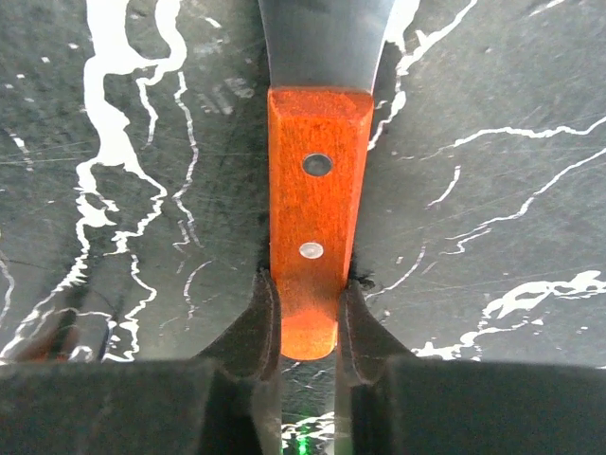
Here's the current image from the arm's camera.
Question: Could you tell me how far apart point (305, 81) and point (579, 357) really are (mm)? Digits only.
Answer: 192

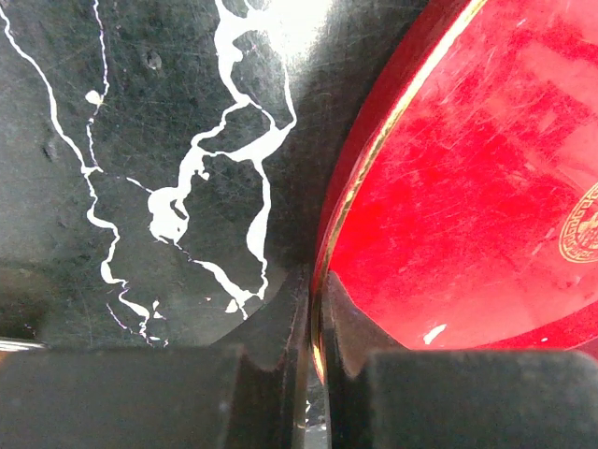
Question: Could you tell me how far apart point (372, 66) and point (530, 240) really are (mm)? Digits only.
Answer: 109

